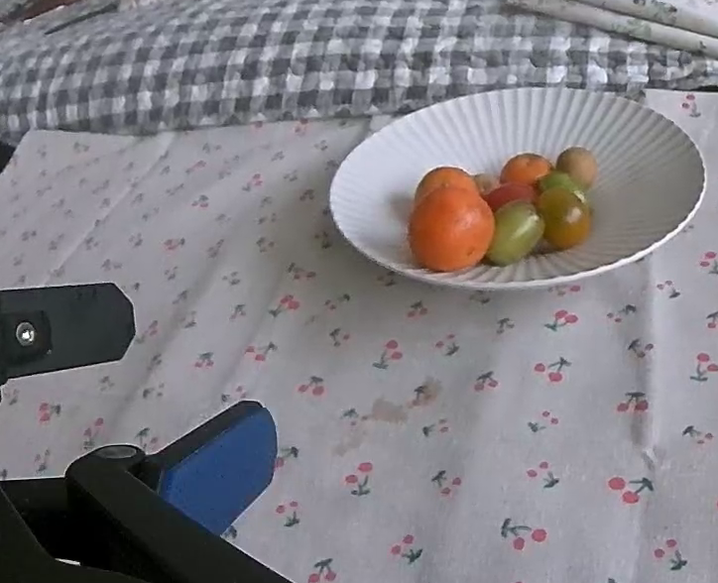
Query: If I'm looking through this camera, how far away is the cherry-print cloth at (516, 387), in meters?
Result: 0.331
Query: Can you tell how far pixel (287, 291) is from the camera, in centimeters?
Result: 43.0
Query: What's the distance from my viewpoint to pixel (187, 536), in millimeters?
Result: 77
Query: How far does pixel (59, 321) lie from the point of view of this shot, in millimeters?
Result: 160
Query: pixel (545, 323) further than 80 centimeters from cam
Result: no
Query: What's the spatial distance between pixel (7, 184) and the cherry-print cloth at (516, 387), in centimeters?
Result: 53.4
